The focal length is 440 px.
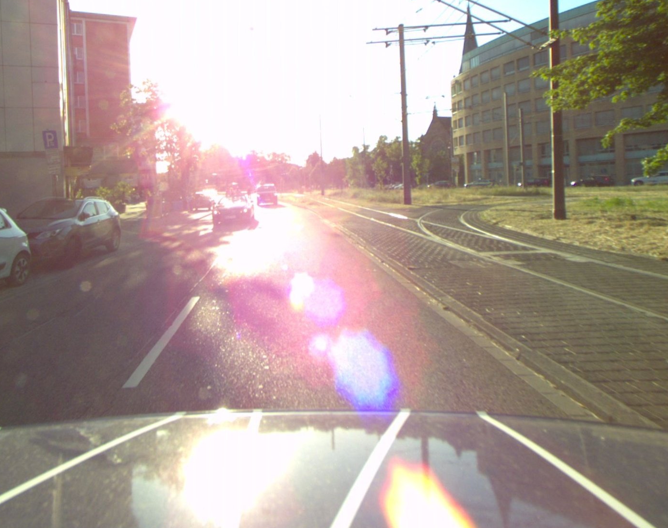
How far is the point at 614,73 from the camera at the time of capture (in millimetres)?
9345

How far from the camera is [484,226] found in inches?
590

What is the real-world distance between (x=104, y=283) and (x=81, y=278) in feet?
3.42

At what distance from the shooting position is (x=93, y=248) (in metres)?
10.2

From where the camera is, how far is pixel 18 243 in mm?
7244

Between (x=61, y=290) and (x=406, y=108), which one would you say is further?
(x=406, y=108)

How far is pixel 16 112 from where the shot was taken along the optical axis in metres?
16.6

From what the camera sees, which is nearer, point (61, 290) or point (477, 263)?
point (61, 290)

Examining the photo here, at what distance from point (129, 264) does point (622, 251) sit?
10353mm

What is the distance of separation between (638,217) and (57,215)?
15.1 m

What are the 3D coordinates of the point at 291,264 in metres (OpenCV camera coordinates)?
(-1.01, -0.02, 9.51)

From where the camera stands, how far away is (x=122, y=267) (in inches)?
382

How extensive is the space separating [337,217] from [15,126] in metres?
15.3

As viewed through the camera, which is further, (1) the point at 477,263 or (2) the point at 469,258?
(2) the point at 469,258

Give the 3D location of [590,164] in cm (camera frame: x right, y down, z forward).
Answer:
(3575, -1484, 6860)

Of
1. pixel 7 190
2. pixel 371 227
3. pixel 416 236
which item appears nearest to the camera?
pixel 416 236

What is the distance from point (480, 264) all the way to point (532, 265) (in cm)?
84

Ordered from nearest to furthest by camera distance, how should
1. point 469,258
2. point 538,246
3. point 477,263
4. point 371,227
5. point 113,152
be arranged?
point 477,263 → point 469,258 → point 538,246 → point 371,227 → point 113,152

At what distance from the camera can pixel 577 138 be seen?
68.5 meters

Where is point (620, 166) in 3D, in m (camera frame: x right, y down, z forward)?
(37.70, -13.75, 65.44)

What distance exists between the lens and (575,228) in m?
12.0

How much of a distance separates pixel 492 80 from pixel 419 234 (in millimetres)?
76017

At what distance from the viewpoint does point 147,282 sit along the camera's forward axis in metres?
8.07
